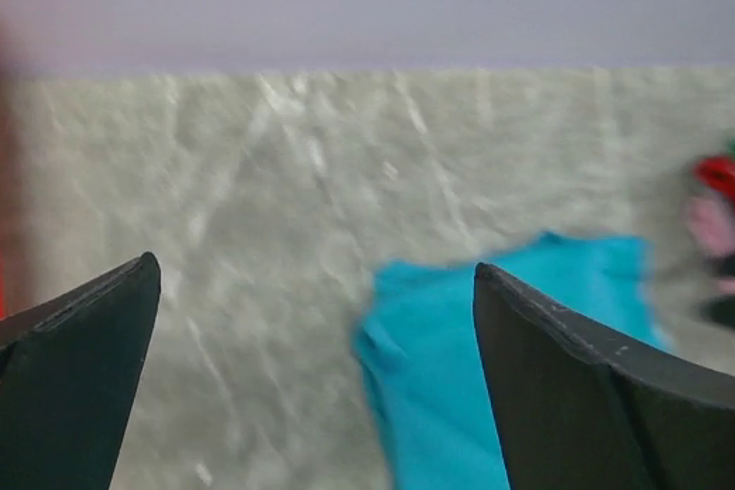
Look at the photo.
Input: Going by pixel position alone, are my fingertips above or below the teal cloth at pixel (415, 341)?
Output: Above
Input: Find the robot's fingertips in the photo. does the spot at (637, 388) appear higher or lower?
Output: Lower
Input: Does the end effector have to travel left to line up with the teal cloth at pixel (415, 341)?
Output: No
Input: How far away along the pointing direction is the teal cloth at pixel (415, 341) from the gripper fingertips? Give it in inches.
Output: About 3.8 in
